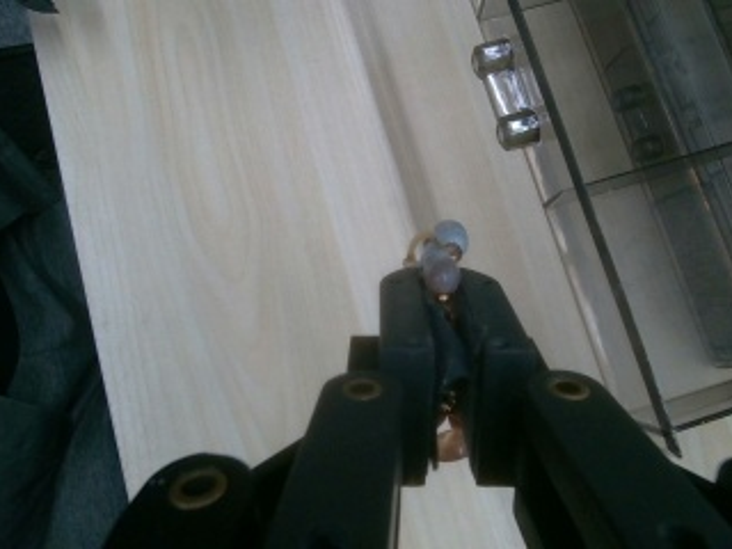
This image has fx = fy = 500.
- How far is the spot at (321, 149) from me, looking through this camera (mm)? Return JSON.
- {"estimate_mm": 233}
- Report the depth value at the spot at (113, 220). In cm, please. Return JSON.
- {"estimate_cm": 22.3}
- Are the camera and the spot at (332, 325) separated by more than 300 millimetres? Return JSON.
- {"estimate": false}
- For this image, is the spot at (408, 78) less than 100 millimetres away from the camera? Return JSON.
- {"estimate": false}
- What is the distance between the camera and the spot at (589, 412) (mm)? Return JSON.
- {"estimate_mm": 65}
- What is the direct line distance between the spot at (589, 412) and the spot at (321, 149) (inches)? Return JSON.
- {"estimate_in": 7.5}
